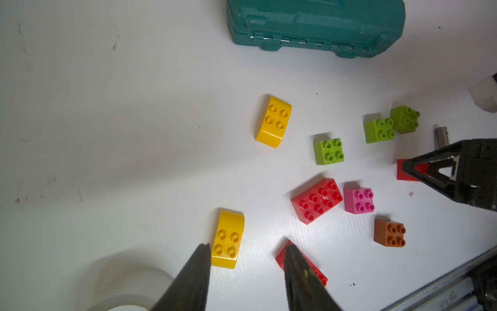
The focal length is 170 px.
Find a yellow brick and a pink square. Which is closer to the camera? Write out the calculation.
Yellow brick: at (232, 220), depth ≈ 21.2 cm
Pink square: at (358, 197), depth ≈ 24.1 cm
Comparison: 21.2 < 24.1
Answer: yellow brick
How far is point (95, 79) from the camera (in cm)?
20.7
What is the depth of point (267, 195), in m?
0.24
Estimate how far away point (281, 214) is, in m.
0.24
